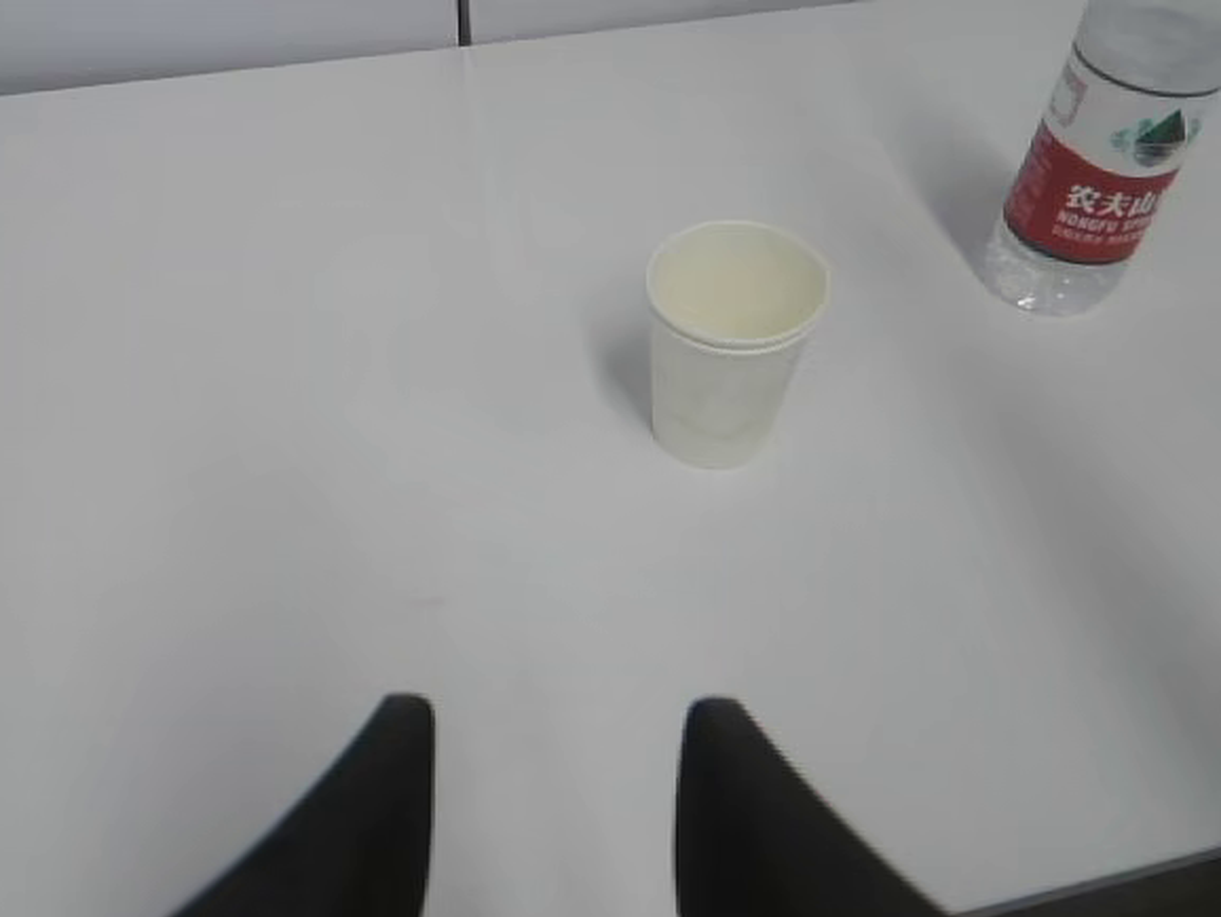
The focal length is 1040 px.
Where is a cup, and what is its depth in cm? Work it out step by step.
Pixel: (740, 290)
Edge pixels: (664, 447), (765, 224)
Apparent span = √((765 − 664)² + (447 − 224)²) = 245 px
True span ≈ 10.0 cm
Distance from the camera = focal length × true span ÷ apparent span = 1040 × 10.0 ÷ 245 = 42.4 cm
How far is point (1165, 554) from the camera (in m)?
0.416
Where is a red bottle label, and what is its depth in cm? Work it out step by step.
Pixel: (1110, 146)
Edge pixels: (1062, 258), (1137, 88)
Apparent span = √((1137 − 1062)² + (258 − 88)²) = 186 px
True span ≈ 8.0 cm
Distance from the camera = focal length × true span ÷ apparent span = 1040 × 8.0 ÷ 186 = 44.7 cm
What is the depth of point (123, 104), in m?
0.635
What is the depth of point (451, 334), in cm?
50.1
